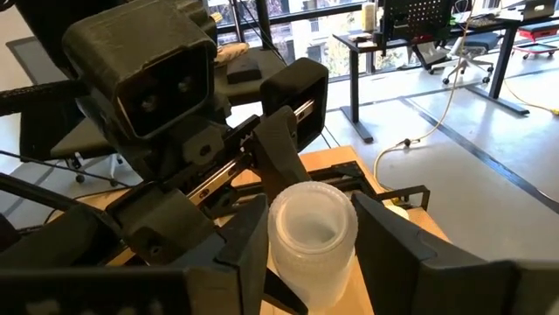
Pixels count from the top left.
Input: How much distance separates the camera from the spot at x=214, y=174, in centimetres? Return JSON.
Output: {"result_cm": 14.7}
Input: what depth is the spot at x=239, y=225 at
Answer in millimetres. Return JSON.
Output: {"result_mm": 78}
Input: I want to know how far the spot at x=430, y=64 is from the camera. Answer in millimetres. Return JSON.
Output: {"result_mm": 3300}
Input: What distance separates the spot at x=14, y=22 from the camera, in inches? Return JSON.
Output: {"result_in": 95.2}
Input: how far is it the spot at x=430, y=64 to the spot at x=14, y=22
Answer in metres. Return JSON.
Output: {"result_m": 4.124}
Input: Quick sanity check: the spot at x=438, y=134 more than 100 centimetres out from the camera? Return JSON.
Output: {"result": true}
